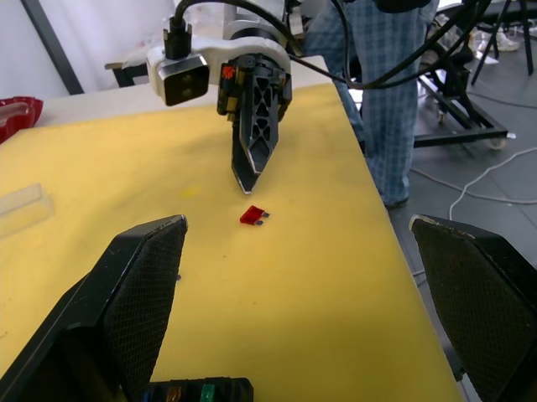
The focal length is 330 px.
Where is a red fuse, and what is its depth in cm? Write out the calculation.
Pixel: (252, 217)
Edges: (247, 211), (262, 224)
Span in the image = √((262 − 247)² + (224 − 211)²) = 20 px
Real span ≈ 1.6 cm
Distance from the camera = focal length × real span ÷ span in the image = 330 × 1.6 ÷ 20 = 26.4 cm
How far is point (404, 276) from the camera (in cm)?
20.3
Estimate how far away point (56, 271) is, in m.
0.263
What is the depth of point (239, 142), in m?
0.291
